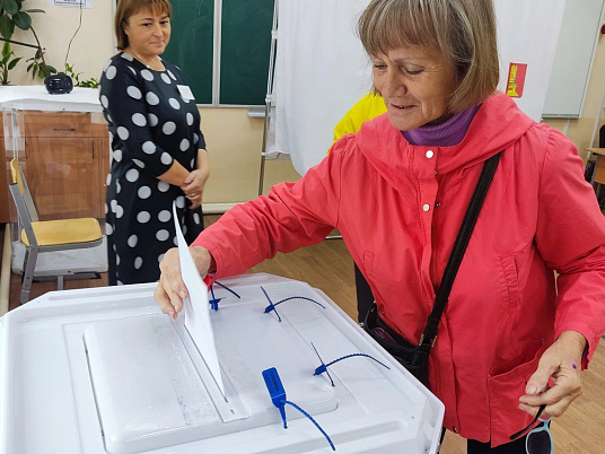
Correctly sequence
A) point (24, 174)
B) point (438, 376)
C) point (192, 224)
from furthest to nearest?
1. point (24, 174)
2. point (192, 224)
3. point (438, 376)

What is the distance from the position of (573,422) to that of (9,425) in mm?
2240

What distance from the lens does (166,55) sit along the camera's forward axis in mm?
3931

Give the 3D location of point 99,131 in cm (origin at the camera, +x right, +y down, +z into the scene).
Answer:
(-105, -50, 297)

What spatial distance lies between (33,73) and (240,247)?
10.6 feet

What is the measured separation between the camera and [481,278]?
0.88 meters

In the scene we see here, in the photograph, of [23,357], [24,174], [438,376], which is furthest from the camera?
[24,174]

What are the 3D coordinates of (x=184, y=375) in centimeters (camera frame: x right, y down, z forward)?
(-15, 19, 74)

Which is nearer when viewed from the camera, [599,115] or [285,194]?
[285,194]

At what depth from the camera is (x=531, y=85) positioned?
136 inches

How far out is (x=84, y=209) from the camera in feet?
9.78

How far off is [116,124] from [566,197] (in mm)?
1474

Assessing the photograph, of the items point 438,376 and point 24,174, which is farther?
point 24,174

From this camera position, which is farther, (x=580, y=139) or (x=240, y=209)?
(x=580, y=139)

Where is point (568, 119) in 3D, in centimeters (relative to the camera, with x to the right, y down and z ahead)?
(250, -101, 537)

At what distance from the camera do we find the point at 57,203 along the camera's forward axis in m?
2.93

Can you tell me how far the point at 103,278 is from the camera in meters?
3.15

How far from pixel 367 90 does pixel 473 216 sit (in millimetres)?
2427

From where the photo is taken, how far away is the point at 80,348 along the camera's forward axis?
797 mm

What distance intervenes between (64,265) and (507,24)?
9.24 feet

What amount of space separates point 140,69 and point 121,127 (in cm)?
21

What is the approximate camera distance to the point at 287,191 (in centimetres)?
107

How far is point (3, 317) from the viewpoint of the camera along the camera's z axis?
2.72 ft
